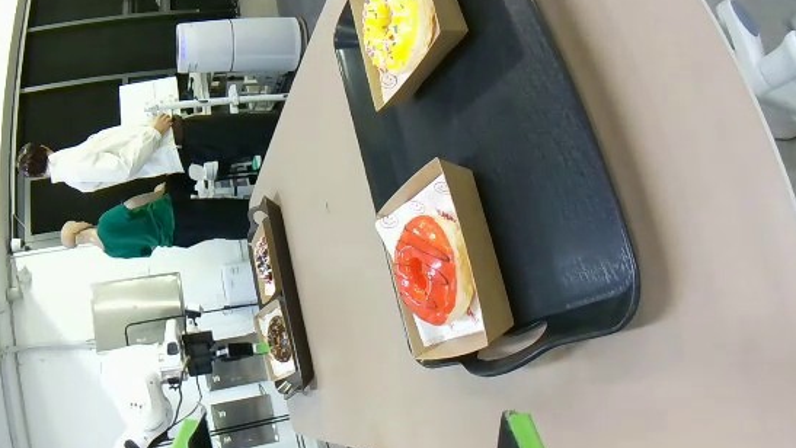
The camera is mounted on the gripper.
(1) how long the boxed red donut seen at (x=431, y=226) in real life
Use a full sentence.
Solution: At its longest, the boxed red donut seen at (x=431, y=226) measures roughly 14.8 centimeters.
